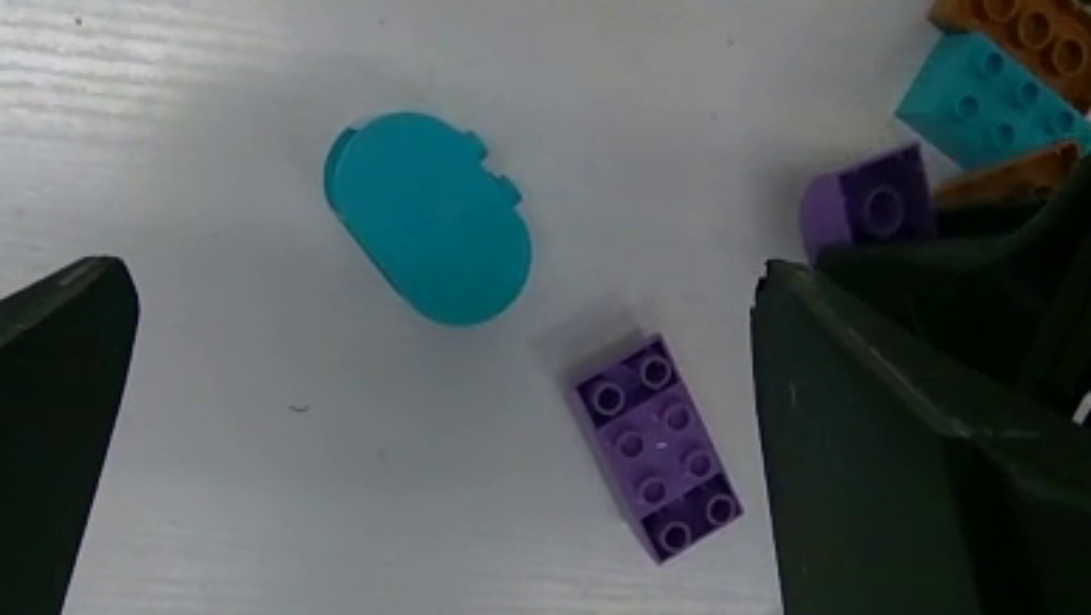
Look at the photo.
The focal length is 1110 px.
> Not the length, the width: how wide is the purple brick?
3.2cm
> What's the end-to-end length of the purple brick?
6.2cm
